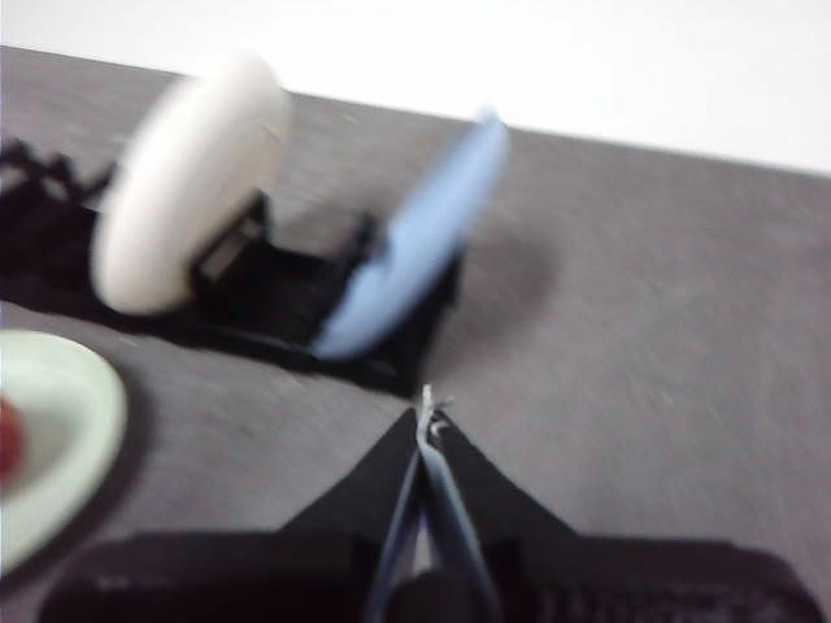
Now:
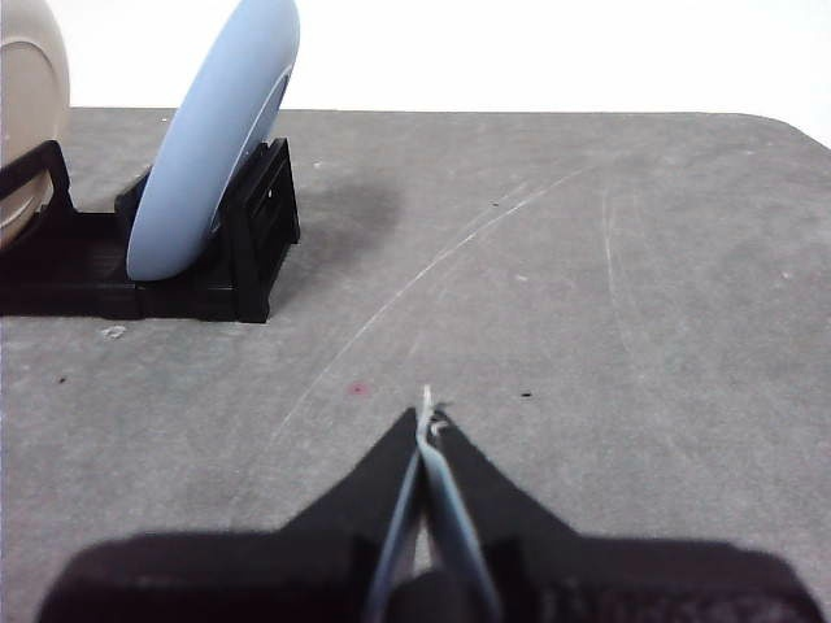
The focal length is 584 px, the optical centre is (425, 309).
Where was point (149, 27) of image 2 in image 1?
[347, 26]
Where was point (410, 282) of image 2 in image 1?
[555, 381]
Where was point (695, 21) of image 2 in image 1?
out of view
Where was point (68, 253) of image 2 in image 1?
[259, 287]
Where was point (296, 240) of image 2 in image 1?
[453, 306]
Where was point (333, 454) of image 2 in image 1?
hidden
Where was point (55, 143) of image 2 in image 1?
[261, 194]
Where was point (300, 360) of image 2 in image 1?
hidden
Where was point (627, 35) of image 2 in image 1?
out of view
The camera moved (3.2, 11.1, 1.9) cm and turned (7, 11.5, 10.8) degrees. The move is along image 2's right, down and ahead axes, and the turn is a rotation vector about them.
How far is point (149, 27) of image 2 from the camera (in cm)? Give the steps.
Same point in image 1: (347, 26)
Lens distortion: small
With the camera's turn undone = (347, 26) rotated by (-7, -11.5, -10.8) degrees = (184, 127)
Parallax in y = 127 - 27 = 100 px
Pixels from centre = 127 - 309 = -182 px
Depth = (focal length * move down - pixels from centre * move ahead) / parallax = (584 * 11.1 - (-182) * 1.9) / 100 = (6482.4 - (-345.8)) / 100 = 6828.2 / 100 = 68.3 cm
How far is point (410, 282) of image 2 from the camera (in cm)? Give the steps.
Same point in image 1: (555, 381)
Lens distortion: small
With the camera's turn undone = (555, 381) rotated by (-7, -11.5, -10.8) degrees = (455, 437)
Parallax in y = 437 - 282 = 155 px
Pixels from centre = 437 - 309 = 128 px
Depth = (focal length * move down - pixels from centre * move ahead) / parallax = (584 * 11.1 - 128 * 1.9) / 155 = (6482.4 - 243.2) / 155 = 6239.2 / 155 = 40.3 cm
